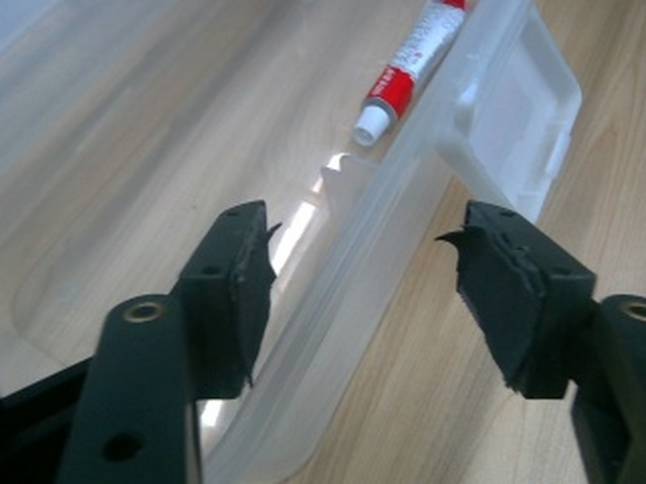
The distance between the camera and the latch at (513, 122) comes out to 6.0 inches.
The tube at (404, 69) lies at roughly 9.2 inches from the camera.
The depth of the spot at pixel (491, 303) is 3.5 inches.
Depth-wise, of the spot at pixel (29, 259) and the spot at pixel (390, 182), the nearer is the spot at pixel (390, 182).
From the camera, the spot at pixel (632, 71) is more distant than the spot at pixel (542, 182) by 3.4 inches.
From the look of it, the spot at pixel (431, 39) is 9.7 inches from the camera.
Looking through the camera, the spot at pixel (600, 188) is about 8.1 inches away.
